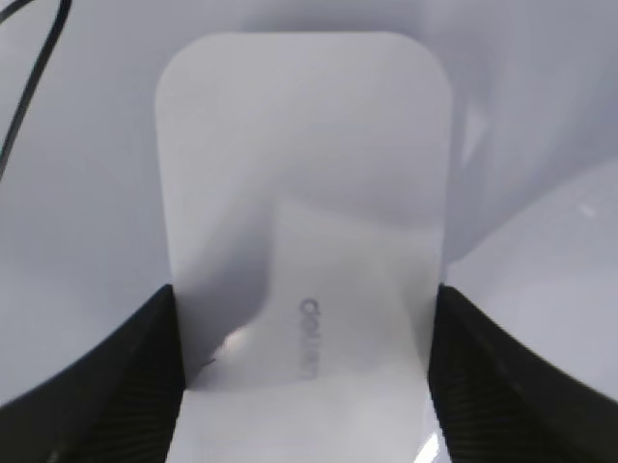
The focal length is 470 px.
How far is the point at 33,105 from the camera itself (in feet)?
0.435

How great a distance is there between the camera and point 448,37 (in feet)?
0.412

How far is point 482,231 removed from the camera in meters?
0.148

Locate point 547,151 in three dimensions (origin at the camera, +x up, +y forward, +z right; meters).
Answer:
(0.018, 0.138, 0.068)

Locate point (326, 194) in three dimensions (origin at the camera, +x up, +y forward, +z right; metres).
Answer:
(0.004, 0.104, 0.003)

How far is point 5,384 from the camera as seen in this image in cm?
17.4

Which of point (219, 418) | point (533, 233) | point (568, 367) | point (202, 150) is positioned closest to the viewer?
point (202, 150)

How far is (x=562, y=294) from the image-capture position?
158 millimetres

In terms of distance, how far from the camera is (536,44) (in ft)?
0.415

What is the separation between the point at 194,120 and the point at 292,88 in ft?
0.071

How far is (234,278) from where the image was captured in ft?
0.358

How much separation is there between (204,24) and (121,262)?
0.257 ft

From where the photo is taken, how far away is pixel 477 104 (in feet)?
0.435

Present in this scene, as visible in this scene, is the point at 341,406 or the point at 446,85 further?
the point at 341,406

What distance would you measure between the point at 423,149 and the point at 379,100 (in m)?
0.014

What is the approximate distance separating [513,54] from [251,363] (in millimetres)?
105

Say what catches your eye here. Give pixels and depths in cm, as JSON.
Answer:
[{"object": "eraser", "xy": [298, 174], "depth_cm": 10.3}]

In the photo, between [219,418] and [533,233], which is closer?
[219,418]
